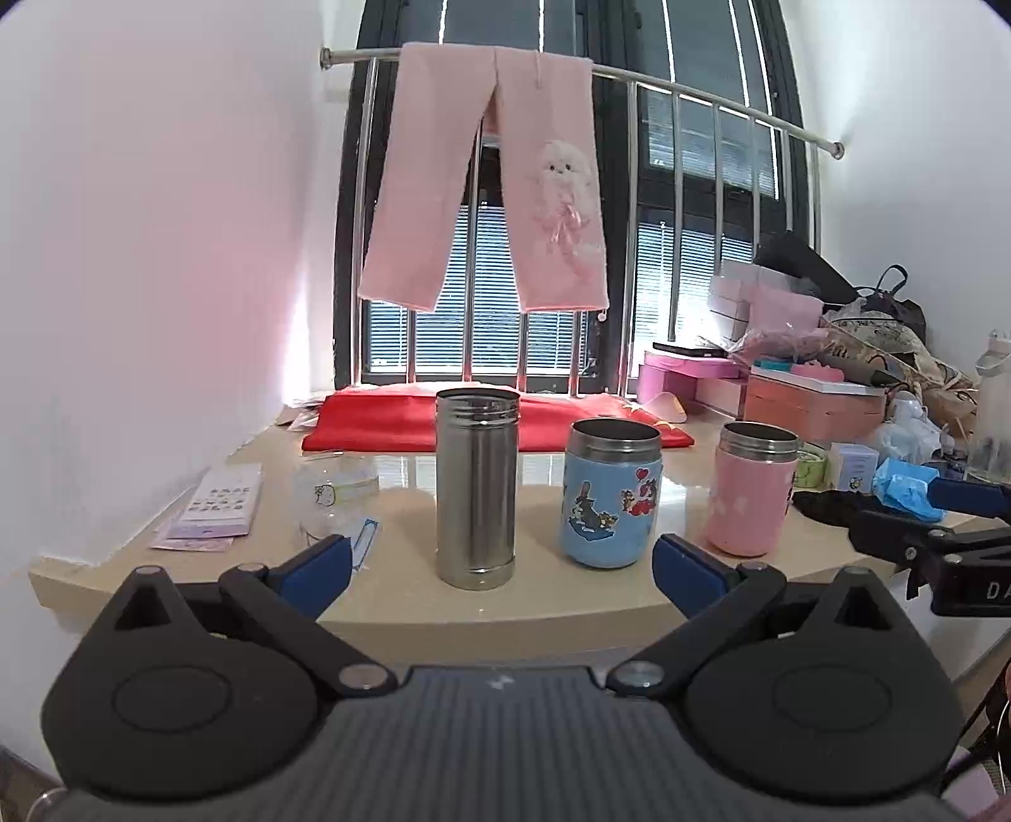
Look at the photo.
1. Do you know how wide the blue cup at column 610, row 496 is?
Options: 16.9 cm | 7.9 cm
7.9 cm
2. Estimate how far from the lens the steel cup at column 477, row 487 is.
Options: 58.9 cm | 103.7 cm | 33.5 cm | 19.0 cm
33.5 cm
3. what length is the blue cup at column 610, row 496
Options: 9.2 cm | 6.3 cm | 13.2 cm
13.2 cm
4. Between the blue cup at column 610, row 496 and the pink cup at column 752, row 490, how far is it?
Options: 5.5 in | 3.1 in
5.5 in
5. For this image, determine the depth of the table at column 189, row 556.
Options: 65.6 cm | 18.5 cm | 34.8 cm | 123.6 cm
34.8 cm
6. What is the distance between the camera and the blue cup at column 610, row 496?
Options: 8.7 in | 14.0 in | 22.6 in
14.0 in
